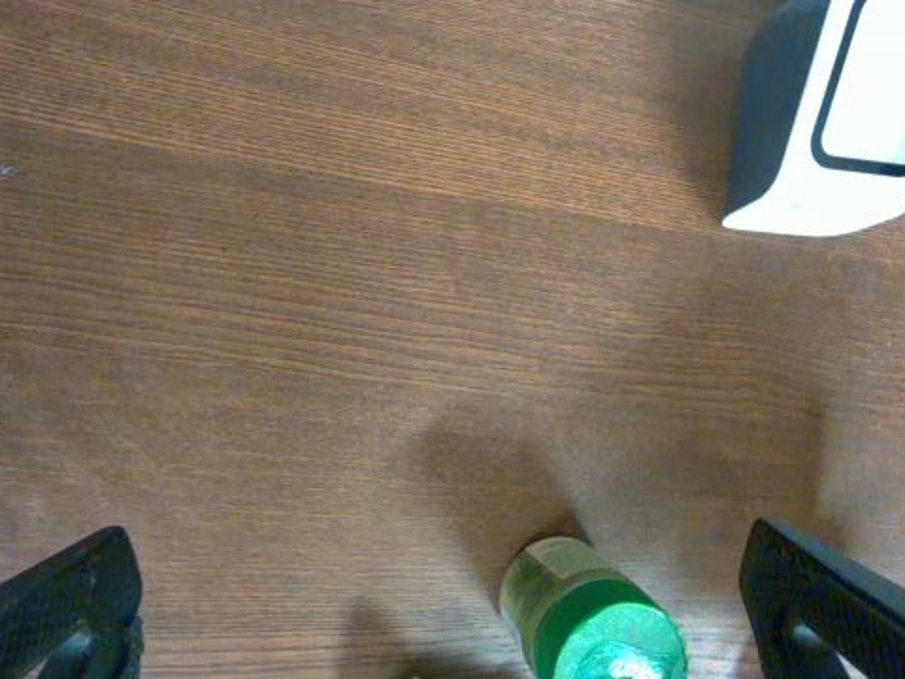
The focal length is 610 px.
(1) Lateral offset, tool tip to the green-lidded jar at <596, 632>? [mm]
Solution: Right 67mm
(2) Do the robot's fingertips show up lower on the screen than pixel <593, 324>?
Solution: Yes
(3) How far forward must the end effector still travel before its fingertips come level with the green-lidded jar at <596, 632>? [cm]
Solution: 11.6cm
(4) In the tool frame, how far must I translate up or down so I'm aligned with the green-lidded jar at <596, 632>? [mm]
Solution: Down 164mm
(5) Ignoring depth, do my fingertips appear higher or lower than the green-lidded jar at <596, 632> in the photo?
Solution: Higher
